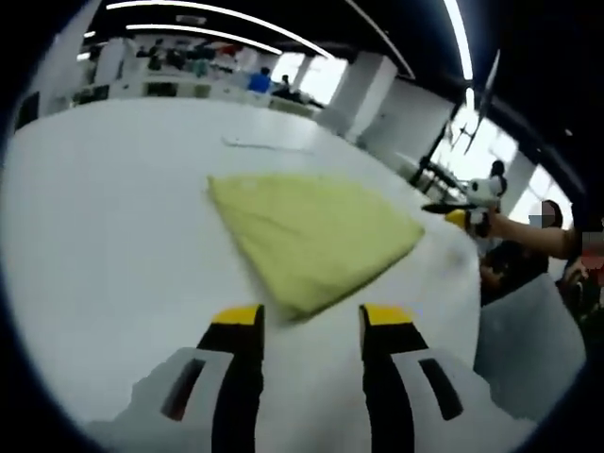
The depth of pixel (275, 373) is 10.4cm.
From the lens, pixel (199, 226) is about 17.9cm away.
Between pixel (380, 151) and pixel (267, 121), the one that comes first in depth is pixel (267, 121).
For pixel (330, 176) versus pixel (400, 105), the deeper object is pixel (400, 105).
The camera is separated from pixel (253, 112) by 72.6cm.
